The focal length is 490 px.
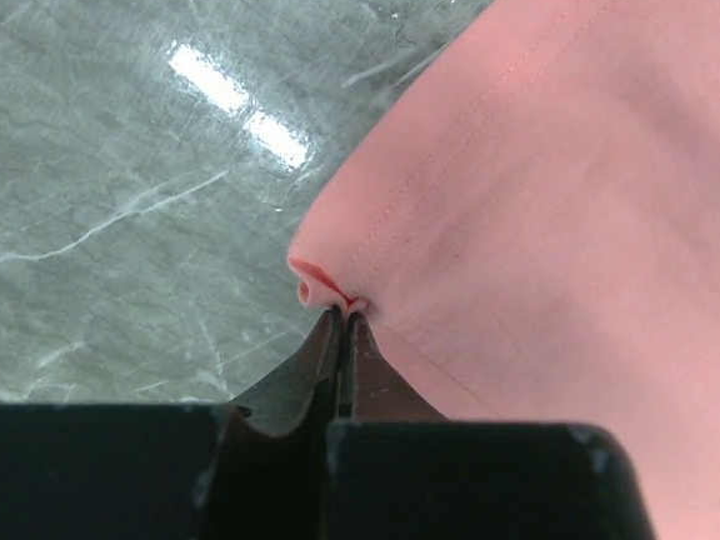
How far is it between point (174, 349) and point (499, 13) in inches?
6.62

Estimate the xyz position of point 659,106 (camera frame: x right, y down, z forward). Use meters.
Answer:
(0.091, -0.049, 0.145)

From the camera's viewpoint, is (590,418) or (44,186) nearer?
(44,186)

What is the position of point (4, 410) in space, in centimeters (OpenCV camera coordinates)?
(-2.5, 1.0, 3.5)

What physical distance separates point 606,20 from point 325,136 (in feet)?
0.293

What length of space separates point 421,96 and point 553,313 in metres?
0.090

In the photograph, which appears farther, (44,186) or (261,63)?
(44,186)

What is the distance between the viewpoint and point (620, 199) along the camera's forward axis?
0.158 metres

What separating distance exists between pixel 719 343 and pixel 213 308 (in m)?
0.191

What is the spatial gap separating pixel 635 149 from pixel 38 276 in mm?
216

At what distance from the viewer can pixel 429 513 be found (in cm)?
3.0

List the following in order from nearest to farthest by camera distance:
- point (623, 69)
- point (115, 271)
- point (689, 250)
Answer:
point (623, 69), point (689, 250), point (115, 271)

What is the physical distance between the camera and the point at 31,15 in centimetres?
14.6

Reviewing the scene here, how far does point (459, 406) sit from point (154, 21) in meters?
0.173

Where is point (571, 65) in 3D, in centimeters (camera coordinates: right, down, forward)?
(6.3, -6.1, 14.3)

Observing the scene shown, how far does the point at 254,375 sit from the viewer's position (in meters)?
0.203

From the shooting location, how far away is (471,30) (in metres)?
0.141

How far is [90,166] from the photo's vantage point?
0.167 meters

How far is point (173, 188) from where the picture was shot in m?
0.169

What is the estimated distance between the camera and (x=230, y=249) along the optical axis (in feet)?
0.583

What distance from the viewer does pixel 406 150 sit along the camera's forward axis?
156 mm

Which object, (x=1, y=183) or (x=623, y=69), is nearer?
(x=623, y=69)

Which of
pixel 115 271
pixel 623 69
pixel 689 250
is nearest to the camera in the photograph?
pixel 623 69
